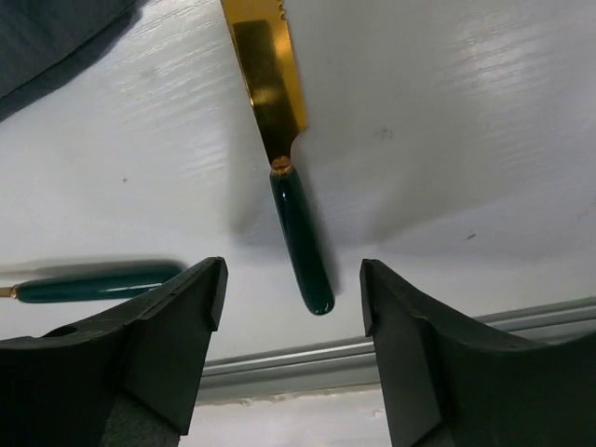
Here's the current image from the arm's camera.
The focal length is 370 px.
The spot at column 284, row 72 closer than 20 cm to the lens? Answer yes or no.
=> yes
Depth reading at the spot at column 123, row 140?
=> Somewhere near 13.0 cm.
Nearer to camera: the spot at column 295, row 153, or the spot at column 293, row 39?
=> The nearer one is the spot at column 293, row 39.
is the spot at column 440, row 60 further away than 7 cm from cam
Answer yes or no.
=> yes
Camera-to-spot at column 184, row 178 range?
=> 14.0 cm from the camera.
